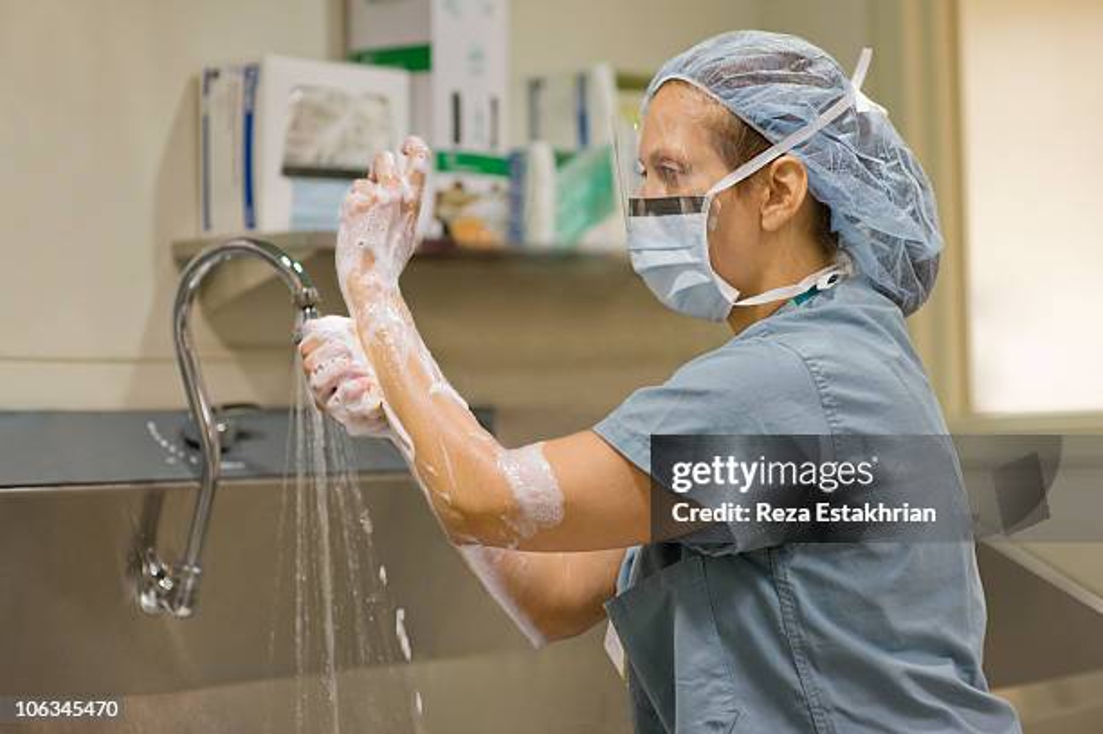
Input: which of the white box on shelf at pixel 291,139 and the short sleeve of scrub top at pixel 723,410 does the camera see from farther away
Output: The white box on shelf
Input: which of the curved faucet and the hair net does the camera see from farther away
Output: The curved faucet
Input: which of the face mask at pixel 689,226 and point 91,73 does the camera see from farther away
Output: Point 91,73
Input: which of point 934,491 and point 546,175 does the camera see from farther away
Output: Point 546,175
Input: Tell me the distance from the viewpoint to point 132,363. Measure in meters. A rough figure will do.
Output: 2.4 metres
